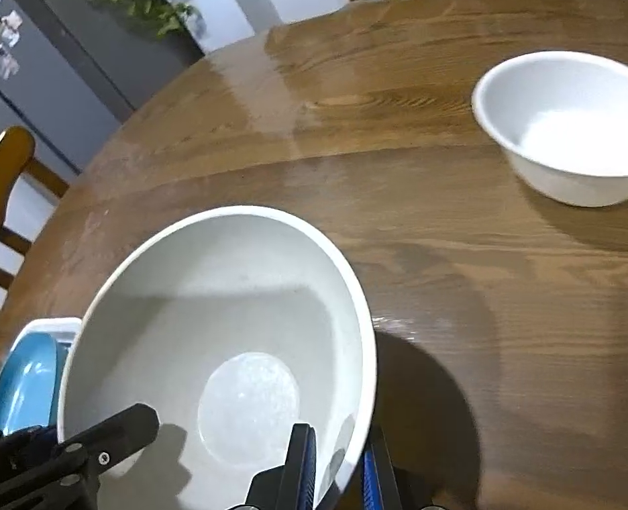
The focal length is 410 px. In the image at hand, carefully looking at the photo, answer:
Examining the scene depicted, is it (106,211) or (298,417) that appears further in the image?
(106,211)

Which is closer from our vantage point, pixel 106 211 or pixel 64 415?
pixel 64 415

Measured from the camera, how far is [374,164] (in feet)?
0.865

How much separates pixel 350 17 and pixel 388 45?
131 millimetres

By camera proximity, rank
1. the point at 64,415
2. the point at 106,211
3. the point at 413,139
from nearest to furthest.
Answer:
the point at 64,415
the point at 413,139
the point at 106,211

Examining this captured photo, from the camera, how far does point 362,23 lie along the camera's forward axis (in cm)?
42.8

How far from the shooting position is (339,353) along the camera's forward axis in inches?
5.94

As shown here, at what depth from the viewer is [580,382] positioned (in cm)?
13.8

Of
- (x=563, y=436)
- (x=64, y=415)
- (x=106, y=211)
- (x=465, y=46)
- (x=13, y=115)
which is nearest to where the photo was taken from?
(x=563, y=436)

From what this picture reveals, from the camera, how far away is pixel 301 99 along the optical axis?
1.171 ft

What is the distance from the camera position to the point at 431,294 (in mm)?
191

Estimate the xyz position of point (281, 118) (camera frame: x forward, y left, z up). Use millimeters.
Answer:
(350, 29, 121)

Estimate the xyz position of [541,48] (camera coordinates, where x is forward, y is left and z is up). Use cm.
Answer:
(28.3, -18.5, 18.5)

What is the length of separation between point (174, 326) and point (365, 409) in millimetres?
117

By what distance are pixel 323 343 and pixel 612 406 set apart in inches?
4.84

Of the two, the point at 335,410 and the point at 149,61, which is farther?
the point at 149,61

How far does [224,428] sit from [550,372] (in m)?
0.147

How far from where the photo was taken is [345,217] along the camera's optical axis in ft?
0.803

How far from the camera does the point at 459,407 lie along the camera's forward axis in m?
0.154

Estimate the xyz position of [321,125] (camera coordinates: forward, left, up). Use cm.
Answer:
(31.7, -0.5, 10.3)

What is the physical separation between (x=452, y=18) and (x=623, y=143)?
26.3 cm

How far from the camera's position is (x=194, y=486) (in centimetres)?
15.6

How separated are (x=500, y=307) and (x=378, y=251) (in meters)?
0.072
